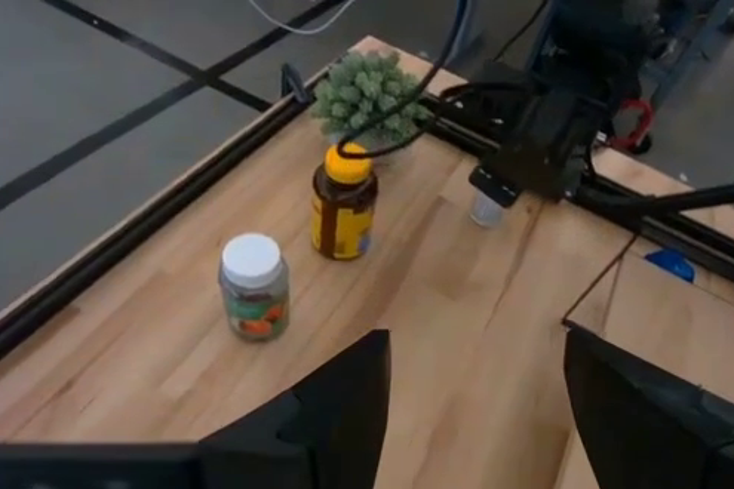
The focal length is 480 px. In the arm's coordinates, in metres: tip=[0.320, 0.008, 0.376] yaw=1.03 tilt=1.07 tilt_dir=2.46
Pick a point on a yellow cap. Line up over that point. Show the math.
Yellow cap: pixel (349, 171)
Where the gripper would land: below the picture
Offset right in the picture ≈ -0.047 m
Offset up in the picture ≈ 0.344 m
Picture right, in the arm's axes = (cos(yaw), sin(yaw)) = (cos(1.03), sin(1.03)) = (0.515, 0.857)
Picture up, in the arm's axes = (-sin(yaw), cos(yaw)) = (-0.857, 0.515)
Move = offset right × picture right + offset up × picture up = -0.047 × (0.515, 0.857) + 0.344 × (-0.857, 0.515) = (-0.319, 0.137) m
Target = tip + move = (0.320, 0.008) + (-0.319, 0.137) = (0.001, 0.145) m
Length of the move = √((-0.319)² + 0.137²) = 0.347 m
Lined up before the move (within 0.02 m)? 0.347 ≥ 0.02, so no
